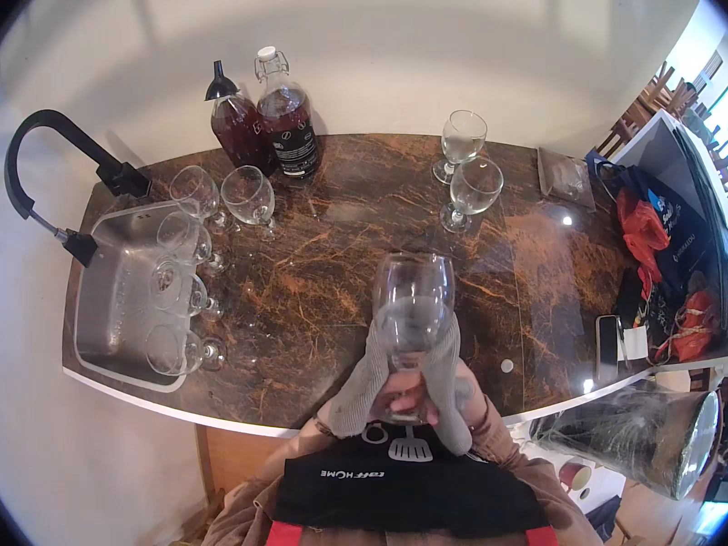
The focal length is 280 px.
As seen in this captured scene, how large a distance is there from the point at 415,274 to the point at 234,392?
383 mm

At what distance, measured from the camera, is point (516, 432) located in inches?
24.47

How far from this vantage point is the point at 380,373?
24.6cm

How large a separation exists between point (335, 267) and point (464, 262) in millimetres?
234

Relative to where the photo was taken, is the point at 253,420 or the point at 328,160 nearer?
the point at 253,420

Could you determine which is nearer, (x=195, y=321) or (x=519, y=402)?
(x=519, y=402)

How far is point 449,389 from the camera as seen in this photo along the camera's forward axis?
22.0cm

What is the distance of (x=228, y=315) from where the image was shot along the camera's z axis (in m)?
0.47

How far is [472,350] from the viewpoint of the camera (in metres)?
0.45

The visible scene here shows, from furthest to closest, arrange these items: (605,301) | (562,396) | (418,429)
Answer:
(605,301) > (562,396) > (418,429)

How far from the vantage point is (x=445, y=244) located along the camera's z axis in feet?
1.65

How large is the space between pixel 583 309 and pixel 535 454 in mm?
467

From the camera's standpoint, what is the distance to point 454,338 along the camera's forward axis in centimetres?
24.3

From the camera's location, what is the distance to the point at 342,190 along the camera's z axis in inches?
21.14

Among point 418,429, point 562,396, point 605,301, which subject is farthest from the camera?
point 605,301

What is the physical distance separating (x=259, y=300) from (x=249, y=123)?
0.31 m

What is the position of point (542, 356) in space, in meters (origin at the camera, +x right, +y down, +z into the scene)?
(0.341, 0.161, 0.444)

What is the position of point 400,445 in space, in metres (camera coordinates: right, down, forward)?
(0.039, 0.191, 0.268)

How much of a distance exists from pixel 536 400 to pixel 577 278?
274 millimetres

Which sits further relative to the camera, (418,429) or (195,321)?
(195,321)

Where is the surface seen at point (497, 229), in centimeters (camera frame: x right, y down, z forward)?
(26.7, -8.6, 51.3)

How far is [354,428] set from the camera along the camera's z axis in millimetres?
230

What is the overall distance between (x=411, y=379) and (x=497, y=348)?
29.5 cm
